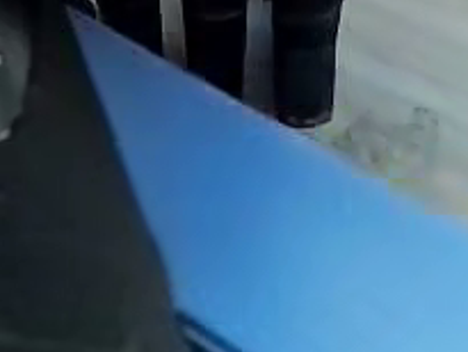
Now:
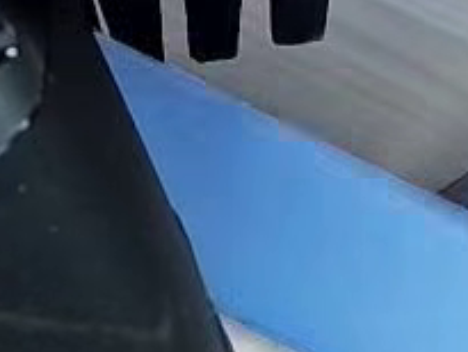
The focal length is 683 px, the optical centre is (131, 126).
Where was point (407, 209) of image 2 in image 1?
moved
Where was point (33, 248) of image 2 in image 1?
on the gripper
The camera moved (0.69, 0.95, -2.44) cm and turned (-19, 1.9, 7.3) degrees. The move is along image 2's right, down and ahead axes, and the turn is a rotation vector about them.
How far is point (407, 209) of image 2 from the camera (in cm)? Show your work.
Same point in image 1: it moved, so can't triangulate
Depth ≈ 10.3 cm
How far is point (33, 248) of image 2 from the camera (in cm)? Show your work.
Same point in image 1: it moves with the camera, so can't triangulate
Depth ≈ 5.8 cm
